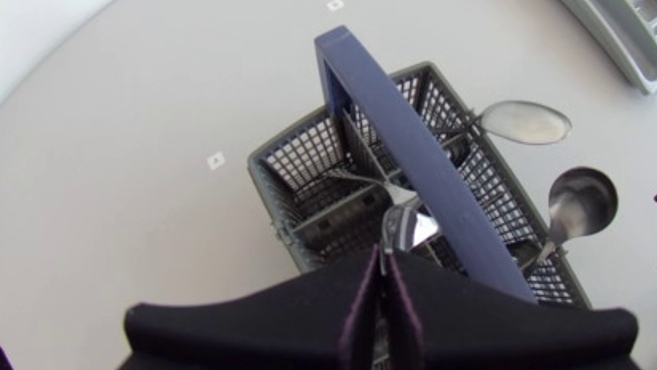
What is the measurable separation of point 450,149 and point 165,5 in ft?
1.501

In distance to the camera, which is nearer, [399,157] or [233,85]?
[399,157]

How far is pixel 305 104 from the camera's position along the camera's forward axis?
37.8 centimetres

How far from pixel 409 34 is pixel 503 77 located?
12.0 centimetres

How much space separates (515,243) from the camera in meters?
0.233

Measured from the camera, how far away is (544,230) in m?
0.205

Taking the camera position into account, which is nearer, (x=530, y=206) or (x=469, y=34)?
(x=530, y=206)

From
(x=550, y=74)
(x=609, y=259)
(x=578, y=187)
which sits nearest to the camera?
(x=578, y=187)

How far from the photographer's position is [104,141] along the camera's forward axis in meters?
0.406

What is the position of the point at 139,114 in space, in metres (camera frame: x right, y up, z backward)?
(-0.241, 0.084, -0.407)

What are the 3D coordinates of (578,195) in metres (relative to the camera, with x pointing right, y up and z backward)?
(0.136, -0.008, -0.165)

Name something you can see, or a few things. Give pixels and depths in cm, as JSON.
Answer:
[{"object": "spoon", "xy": [525, 122], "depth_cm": 17.1}]

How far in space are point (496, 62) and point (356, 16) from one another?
0.176m

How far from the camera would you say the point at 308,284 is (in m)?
0.071

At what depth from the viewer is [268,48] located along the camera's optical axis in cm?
40.3

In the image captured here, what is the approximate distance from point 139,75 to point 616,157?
60.4 centimetres

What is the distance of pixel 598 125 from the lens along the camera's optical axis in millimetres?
328

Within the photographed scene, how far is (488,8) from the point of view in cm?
38.2
